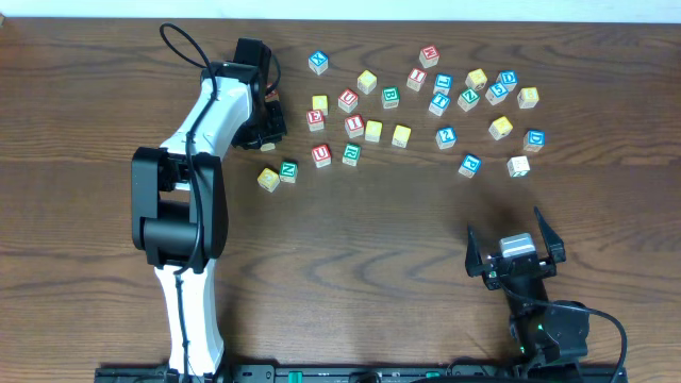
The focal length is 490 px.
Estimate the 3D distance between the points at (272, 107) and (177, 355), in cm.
44.4
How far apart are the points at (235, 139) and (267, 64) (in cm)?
15.0
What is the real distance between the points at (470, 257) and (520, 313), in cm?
10.4
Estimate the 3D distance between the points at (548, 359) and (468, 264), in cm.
16.6
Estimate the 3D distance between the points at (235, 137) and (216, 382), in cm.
40.7
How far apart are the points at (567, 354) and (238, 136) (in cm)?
61.0
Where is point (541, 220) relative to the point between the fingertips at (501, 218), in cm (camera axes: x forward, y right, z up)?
-4.1, 4.5, -0.1
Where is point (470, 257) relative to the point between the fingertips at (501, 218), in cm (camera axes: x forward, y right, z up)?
-3.2, -5.7, -5.7
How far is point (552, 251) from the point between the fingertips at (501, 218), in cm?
9.1
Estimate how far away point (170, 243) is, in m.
0.546
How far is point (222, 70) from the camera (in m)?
0.689
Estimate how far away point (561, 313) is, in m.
0.600
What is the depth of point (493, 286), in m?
0.737
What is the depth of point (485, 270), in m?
0.711
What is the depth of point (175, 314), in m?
0.609
